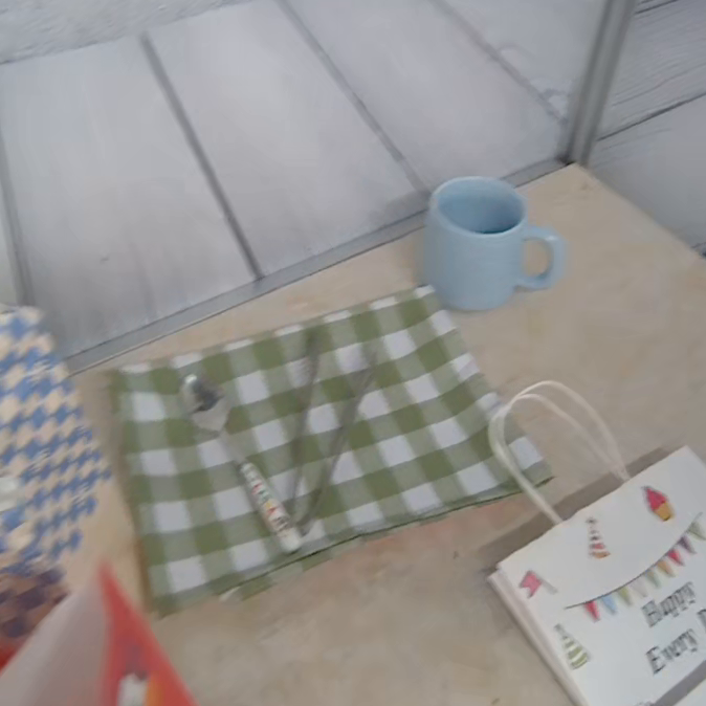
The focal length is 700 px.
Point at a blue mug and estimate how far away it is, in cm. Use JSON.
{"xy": [477, 219], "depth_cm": 67.0}
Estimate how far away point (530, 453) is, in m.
0.563
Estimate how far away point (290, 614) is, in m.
0.495
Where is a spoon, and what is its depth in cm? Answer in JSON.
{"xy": [204, 398], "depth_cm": 59.5}
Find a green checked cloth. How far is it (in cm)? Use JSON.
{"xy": [421, 468], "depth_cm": 55.9}
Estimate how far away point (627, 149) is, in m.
0.782
